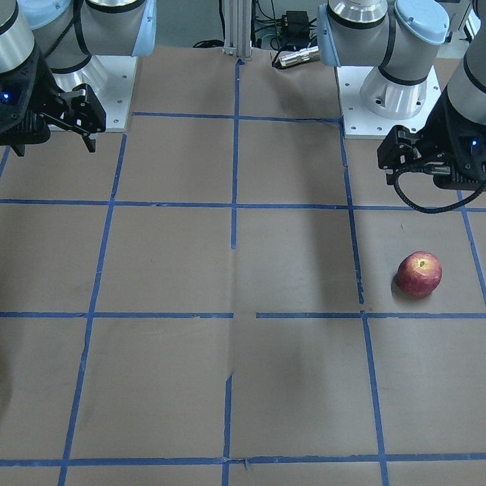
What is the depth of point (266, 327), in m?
0.84
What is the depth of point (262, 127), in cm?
108.2
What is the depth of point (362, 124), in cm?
108.3
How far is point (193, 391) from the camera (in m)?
0.78
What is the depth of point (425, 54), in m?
0.96
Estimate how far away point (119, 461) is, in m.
0.73
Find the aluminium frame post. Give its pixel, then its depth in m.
(237, 10), 1.088 m
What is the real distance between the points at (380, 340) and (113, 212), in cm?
57.1
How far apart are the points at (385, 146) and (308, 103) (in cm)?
56.9
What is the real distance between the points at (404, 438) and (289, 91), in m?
0.80
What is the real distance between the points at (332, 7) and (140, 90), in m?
0.48
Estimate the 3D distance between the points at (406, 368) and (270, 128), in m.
0.59
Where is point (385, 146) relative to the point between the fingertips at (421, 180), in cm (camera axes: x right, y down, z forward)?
-6.7, -3.3, -6.9
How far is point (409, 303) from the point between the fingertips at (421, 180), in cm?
30.4
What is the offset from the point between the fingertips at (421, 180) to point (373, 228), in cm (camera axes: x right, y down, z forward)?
-0.1, 5.6, 30.1
